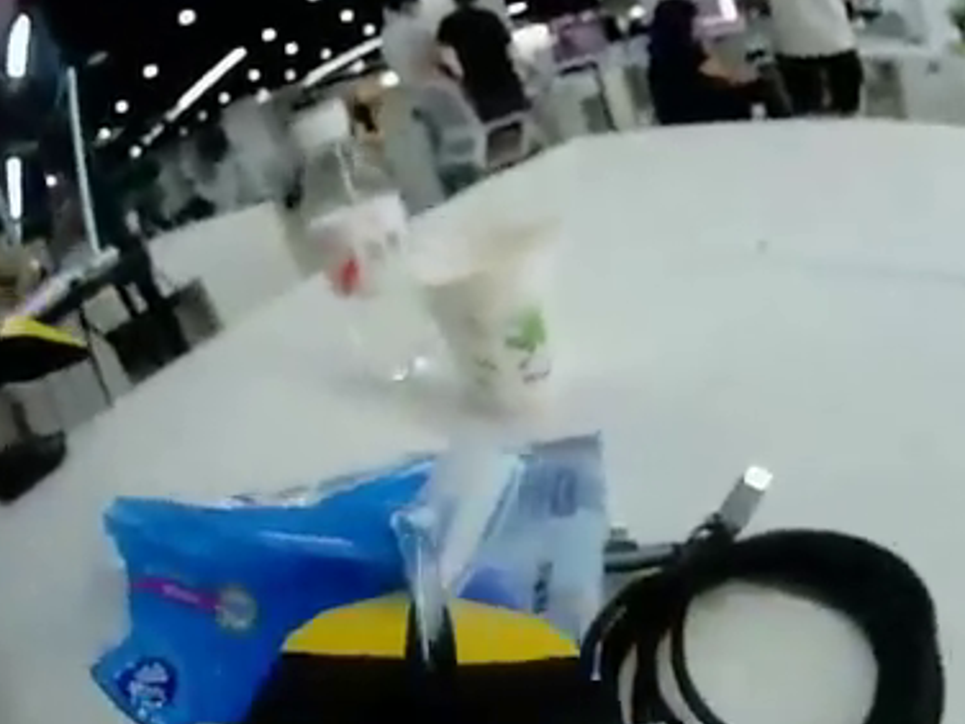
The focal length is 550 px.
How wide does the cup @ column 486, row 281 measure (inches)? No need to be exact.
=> 2 in
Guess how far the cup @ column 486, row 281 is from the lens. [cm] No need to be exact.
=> 24 cm
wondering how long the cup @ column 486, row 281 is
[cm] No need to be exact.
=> 9 cm
